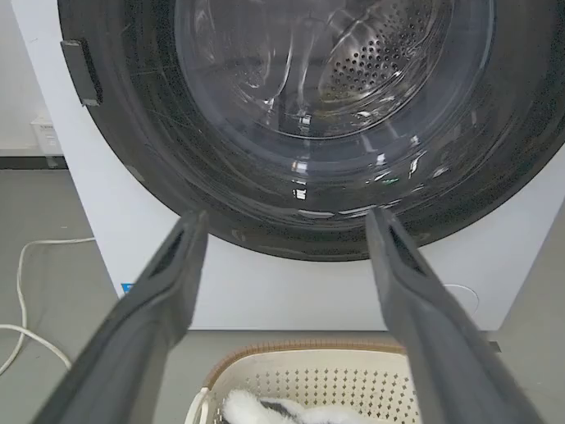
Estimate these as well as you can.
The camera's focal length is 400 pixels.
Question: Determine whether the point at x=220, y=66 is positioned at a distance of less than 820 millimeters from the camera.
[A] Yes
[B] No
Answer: A

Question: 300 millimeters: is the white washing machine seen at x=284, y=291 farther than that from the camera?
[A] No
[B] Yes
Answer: B

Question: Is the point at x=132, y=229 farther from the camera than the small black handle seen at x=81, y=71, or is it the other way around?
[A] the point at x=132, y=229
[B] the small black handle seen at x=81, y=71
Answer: A

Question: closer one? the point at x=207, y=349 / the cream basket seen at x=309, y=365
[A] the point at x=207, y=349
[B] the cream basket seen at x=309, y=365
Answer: B

